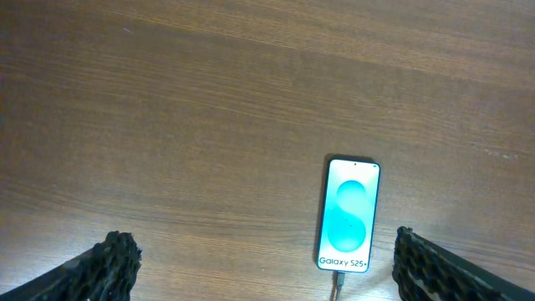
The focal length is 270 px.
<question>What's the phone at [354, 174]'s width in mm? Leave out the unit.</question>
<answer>74</answer>
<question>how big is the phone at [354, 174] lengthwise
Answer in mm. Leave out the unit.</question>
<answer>161</answer>
